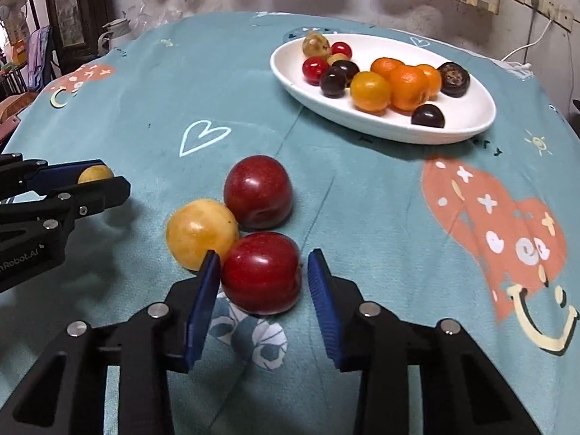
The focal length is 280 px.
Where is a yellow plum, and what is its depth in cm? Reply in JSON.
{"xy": [201, 232], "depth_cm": 13.0}
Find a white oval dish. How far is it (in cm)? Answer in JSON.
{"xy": [470, 118], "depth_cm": 22.2}
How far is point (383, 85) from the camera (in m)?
0.217
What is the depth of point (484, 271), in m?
0.122
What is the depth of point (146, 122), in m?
0.261
